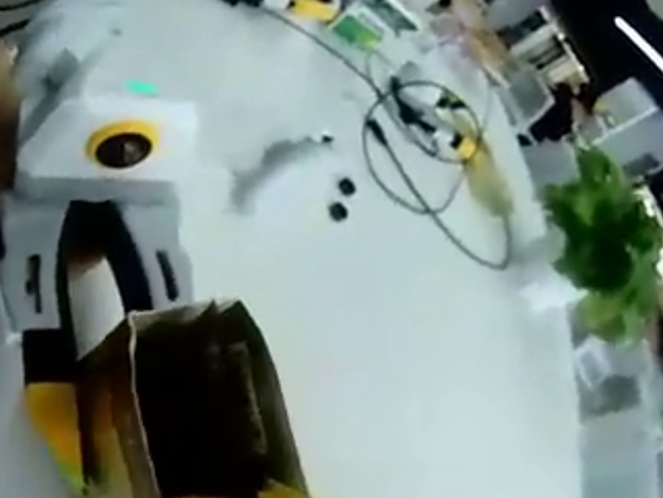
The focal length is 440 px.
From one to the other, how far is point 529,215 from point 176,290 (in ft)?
3.466

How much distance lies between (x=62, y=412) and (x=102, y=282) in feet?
0.412

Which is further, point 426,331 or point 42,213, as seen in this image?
point 426,331

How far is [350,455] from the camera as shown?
0.342 metres

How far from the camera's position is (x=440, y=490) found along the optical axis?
0.410m

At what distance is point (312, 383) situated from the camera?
344 millimetres

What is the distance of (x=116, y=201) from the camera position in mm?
188

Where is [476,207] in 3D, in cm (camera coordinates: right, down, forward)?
(26.9, -7.9, 78.2)

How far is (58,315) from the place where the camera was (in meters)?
0.153

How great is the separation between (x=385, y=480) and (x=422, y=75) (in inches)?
25.80

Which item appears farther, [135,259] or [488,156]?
[488,156]

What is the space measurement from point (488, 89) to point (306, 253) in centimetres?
127.1

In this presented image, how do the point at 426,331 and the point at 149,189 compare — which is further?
the point at 426,331

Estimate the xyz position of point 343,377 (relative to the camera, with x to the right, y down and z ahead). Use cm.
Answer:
(1.3, 11.0, 37.3)

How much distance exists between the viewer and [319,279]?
1.311 feet

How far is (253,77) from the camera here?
46.7cm

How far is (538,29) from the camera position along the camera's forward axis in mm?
5002
